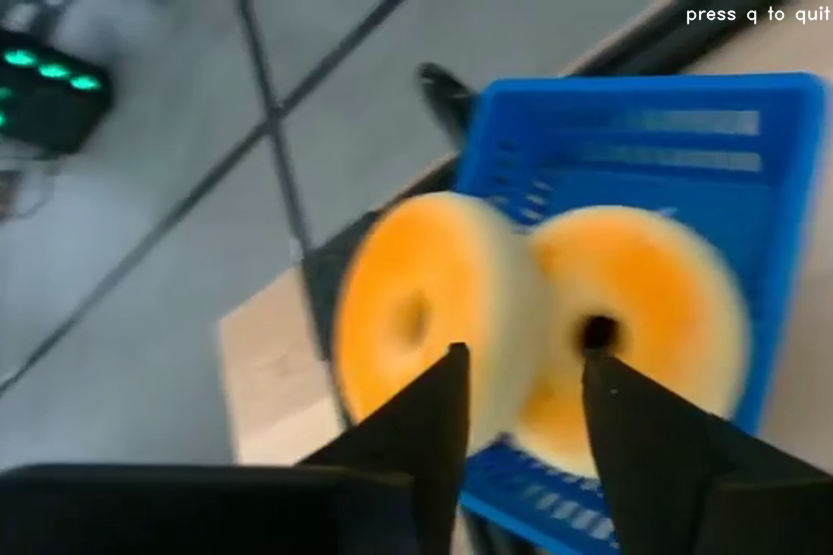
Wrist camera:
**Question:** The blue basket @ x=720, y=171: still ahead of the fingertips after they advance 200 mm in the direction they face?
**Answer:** No

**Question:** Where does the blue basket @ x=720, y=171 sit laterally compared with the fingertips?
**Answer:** It's 82 mm to the right.

